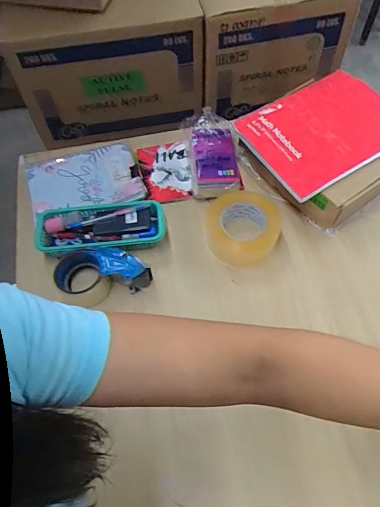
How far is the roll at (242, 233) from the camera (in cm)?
72.3
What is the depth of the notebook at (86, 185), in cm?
78.9
